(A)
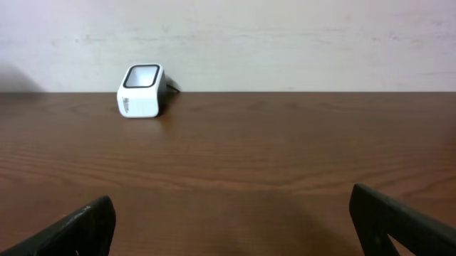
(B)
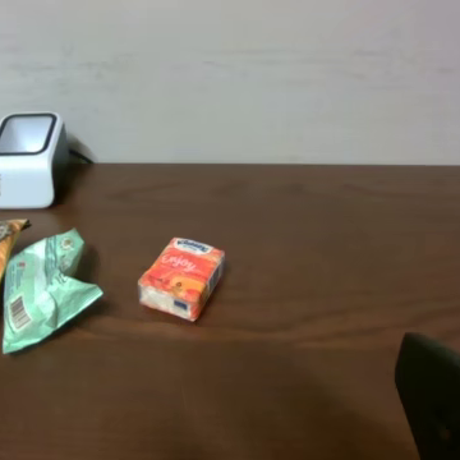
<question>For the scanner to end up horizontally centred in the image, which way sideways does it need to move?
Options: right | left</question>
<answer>right</answer>
